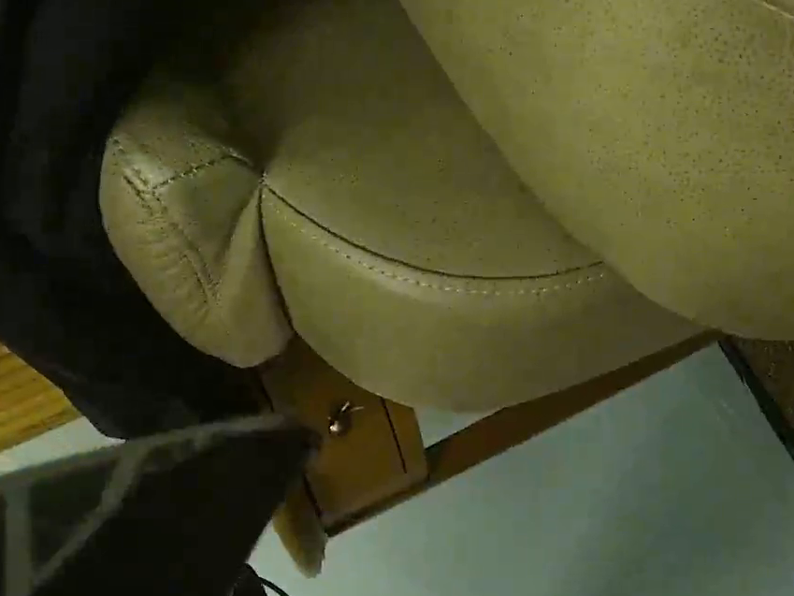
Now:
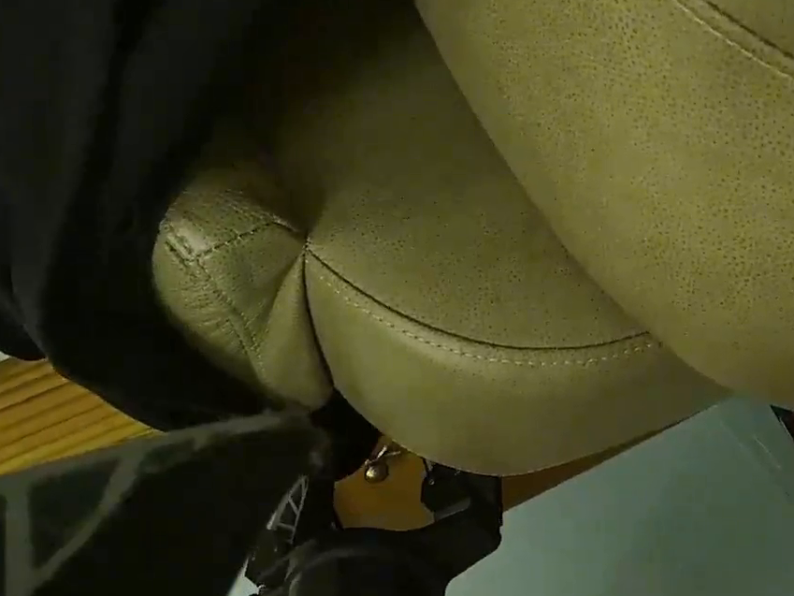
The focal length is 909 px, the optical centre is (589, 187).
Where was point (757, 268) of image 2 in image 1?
[701, 185]
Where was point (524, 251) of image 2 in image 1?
[477, 183]
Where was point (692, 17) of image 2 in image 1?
out of view
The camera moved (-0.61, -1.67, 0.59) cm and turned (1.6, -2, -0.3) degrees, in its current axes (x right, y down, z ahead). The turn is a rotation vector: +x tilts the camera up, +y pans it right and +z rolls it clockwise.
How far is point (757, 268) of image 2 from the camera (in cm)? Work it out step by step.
In image 1: (701, 185)
Lens distortion: small
With the camera's turn undone = (701, 185) rotated by (-1.6, 2, 0.3) degrees = (733, 211)
Shift in y = 211 - 268 = -57 px
Pixels from centre = 211 - 187 = 24 px
Depth = (focal length * move down - pixels from centre * move ahead) / shift = (909 * (-1.67) - 24 * 0.59) / (-57) = (-1518.03 - 14.16) / (-57) = -1532.19 / (-57) = 26.9 cm
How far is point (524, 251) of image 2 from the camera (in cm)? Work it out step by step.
In image 1: (477, 183)
Lens distortion: small
With the camera's turn undone = (477, 183) rotated by (-1.6, 2, 0.3) degrees = (509, 208)
Shift in y = 208 - 251 = -43 px
Pixels from centre = 208 - 187 = 21 px
Depth = (focal length * move down - pixels from centre * move ahead) / shift = (909 * (-1.67) - 21 * 0.59) / (-43) = (-1518.03 - 12.39) / (-43) = -1530.42 / (-43) = 35.6 cm
